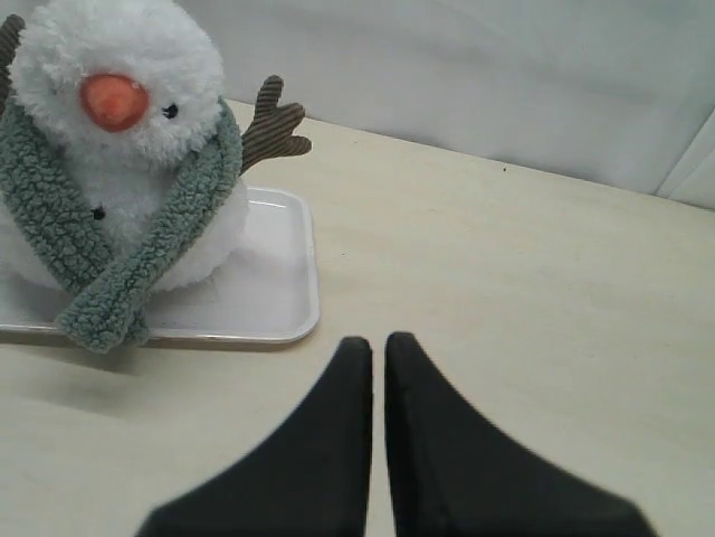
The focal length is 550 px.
snowman position in the image - 113,67
distance camera to the scarf at pixel 124,281 - 28.7cm
